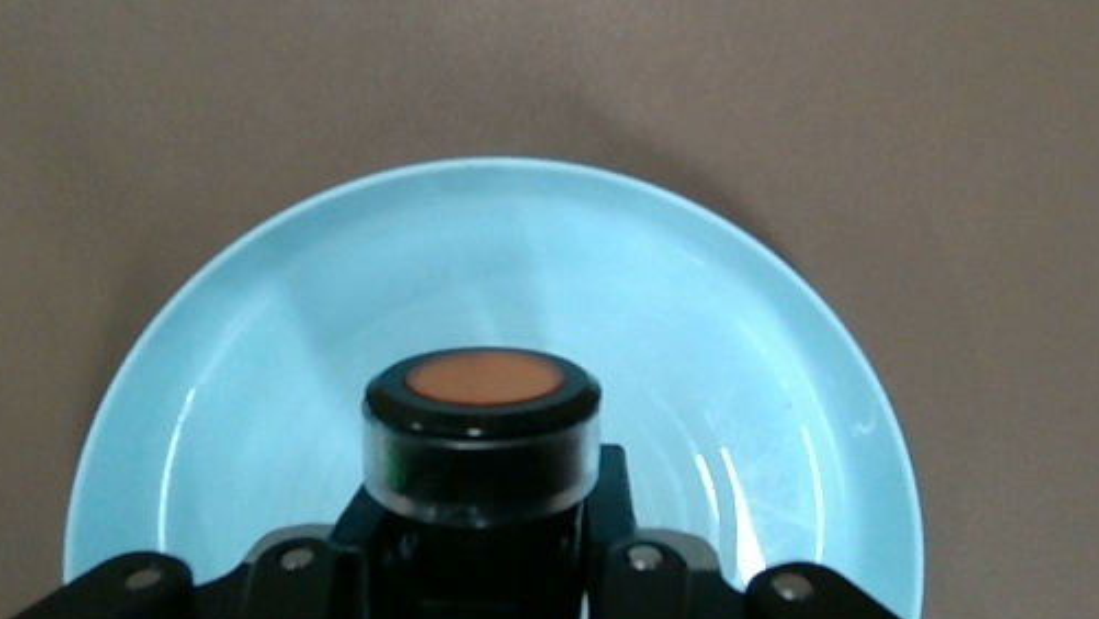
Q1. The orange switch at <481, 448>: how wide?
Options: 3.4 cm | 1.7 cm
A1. 3.4 cm

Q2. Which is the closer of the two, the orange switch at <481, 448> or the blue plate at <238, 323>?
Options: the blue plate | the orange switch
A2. the orange switch

